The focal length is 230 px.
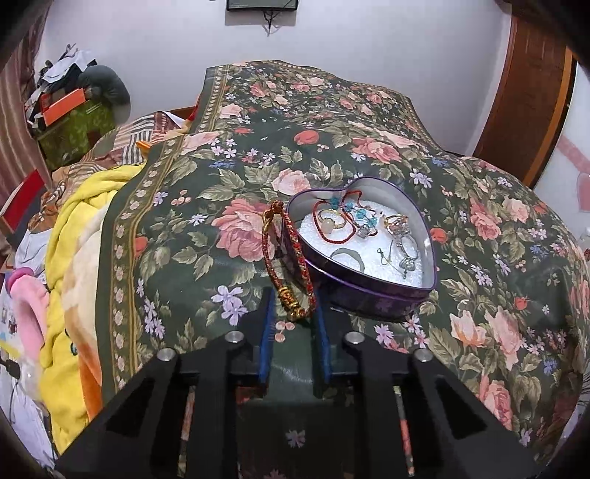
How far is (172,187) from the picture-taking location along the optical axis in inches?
7.33

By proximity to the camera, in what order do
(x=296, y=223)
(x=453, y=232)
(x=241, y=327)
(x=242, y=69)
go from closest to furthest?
(x=241, y=327)
(x=296, y=223)
(x=453, y=232)
(x=242, y=69)

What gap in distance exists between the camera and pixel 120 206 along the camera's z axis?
17.5cm

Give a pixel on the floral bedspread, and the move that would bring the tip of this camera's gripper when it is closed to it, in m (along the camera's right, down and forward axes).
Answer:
(257, 147), offset (-0.042, -0.136, 0.107)

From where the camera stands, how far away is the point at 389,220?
151 mm

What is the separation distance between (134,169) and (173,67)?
1.27 m

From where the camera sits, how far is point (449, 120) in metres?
1.50

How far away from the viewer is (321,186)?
20.4 cm

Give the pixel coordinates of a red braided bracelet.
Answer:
(267, 258)

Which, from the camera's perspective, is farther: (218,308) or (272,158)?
(272,158)

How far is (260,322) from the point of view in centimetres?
8.9

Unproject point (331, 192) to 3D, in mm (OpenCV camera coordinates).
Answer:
(25, -32, 156)

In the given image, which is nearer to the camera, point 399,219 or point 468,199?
point 399,219

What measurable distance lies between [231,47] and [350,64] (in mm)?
776

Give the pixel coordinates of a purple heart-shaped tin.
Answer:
(368, 296)

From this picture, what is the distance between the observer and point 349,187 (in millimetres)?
160

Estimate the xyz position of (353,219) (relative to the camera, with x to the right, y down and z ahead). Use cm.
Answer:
(3.9, -1.3, 15.0)

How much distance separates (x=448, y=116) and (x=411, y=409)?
2.25 m

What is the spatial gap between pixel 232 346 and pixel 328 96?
0.68 meters

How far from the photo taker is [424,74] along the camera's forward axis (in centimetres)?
117.9
